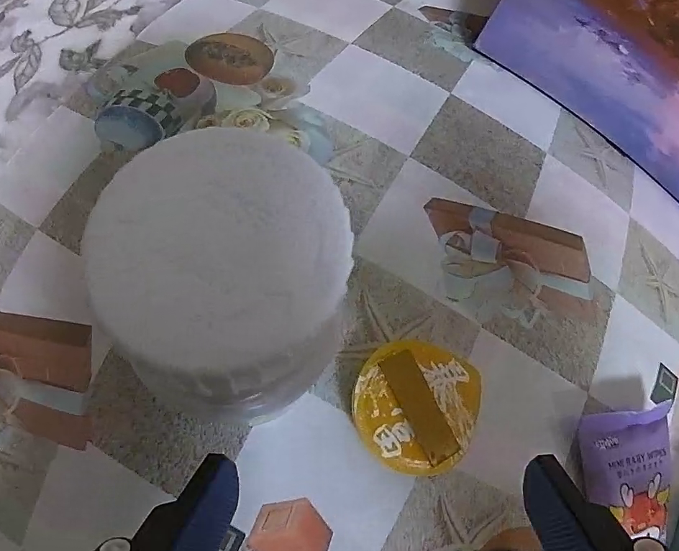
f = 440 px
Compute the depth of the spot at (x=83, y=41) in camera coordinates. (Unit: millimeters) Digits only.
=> 217
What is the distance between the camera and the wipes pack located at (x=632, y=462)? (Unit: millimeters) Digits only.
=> 157
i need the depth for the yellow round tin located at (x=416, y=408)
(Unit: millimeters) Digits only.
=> 153
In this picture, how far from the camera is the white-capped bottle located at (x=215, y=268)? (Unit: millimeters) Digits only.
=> 71
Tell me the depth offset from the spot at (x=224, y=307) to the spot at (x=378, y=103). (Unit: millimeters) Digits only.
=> 155
